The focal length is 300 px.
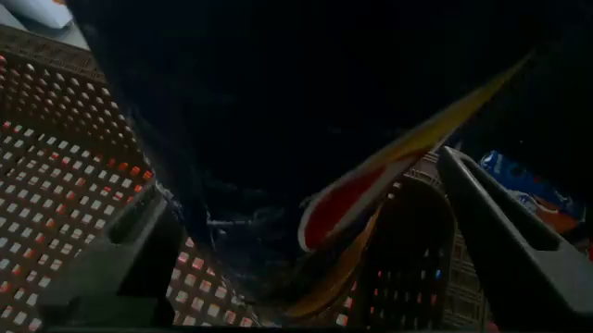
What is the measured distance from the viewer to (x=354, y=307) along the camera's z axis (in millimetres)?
214

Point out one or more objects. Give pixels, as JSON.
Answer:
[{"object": "can", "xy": [278, 138]}, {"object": "blue packet", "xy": [528, 190]}]

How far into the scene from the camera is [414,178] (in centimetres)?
16.6

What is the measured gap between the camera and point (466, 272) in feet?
0.484
